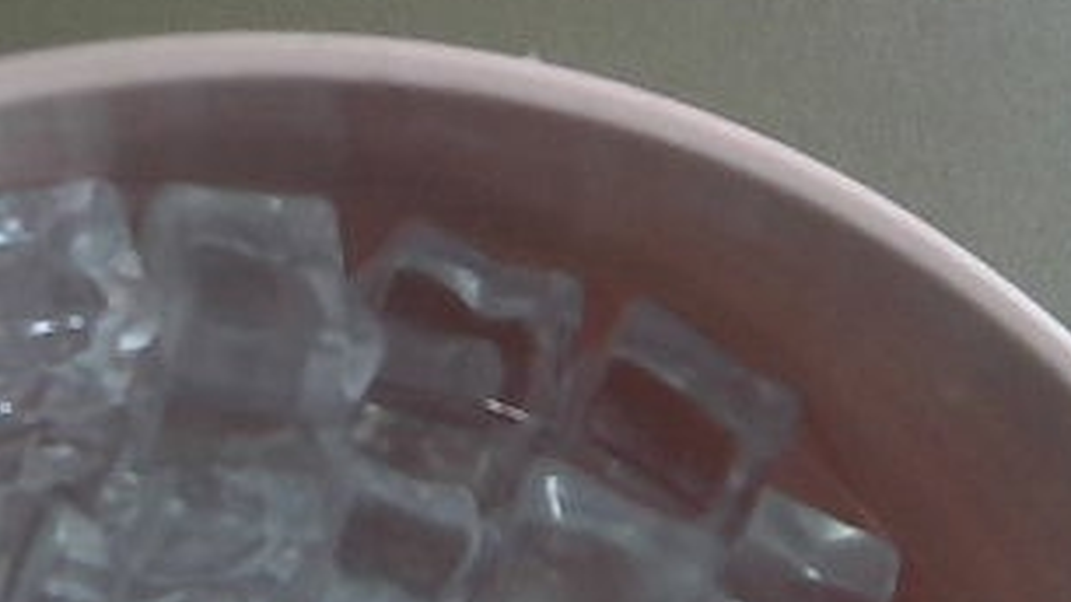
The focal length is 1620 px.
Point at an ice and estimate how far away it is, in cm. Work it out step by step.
Location: (673, 421)
Edge pixels: (578, 359), (761, 476)
Apparent span = sqrt((761 - 578)^2 + (476 - 359)^2) = 217 px
Physical span: about 2.4 cm
Depth = focal length * physical span / apparent span = 1620 * 2.4 / 217 = 17.9 cm
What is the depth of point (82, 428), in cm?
16.9
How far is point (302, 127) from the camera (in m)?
0.15
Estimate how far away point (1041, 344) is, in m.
0.13
